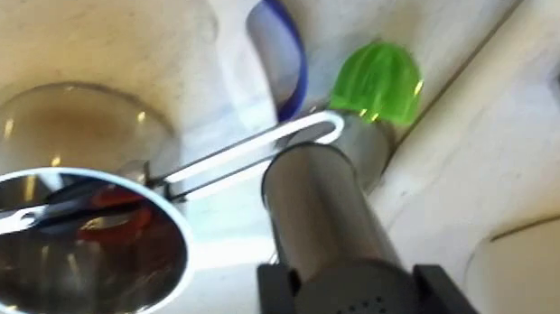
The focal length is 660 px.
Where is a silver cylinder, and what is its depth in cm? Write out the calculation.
Pixel: (356, 287)
Endpoints: (290, 268), (389, 241)
Apparent span = √((389 − 290)² + (268 − 241)²) = 103 px
Real span ≈ 2.5 cm
Distance from the camera = focal length × real span / apparent span = 660 × 2.5 / 103 = 16.0 cm
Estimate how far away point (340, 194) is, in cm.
18.4
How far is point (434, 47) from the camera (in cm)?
47.7
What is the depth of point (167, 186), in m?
0.447
